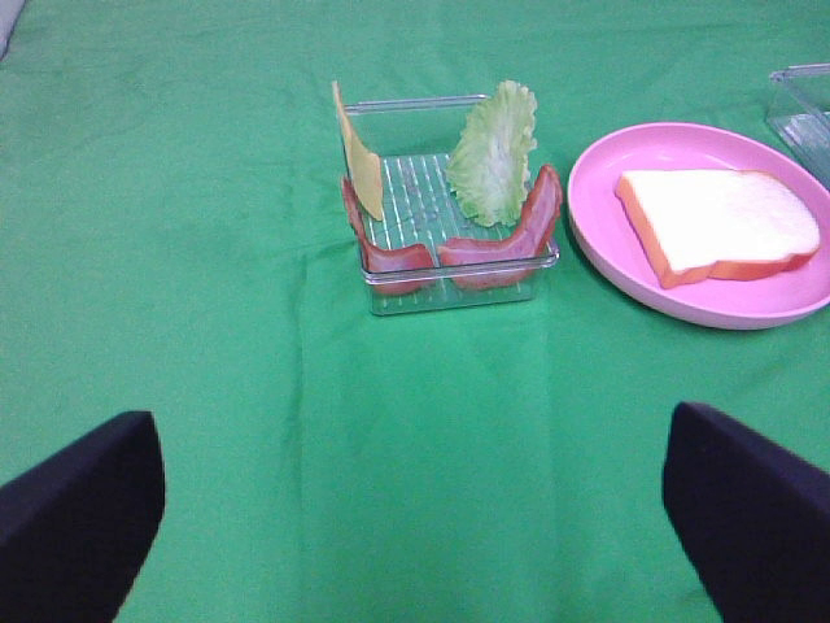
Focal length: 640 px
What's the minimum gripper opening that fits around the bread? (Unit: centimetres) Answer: 13.4
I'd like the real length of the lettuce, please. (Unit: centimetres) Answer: 10.8
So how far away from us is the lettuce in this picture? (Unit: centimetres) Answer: 49.5
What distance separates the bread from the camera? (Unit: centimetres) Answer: 48.3
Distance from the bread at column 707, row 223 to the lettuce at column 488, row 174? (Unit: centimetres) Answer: 16.8
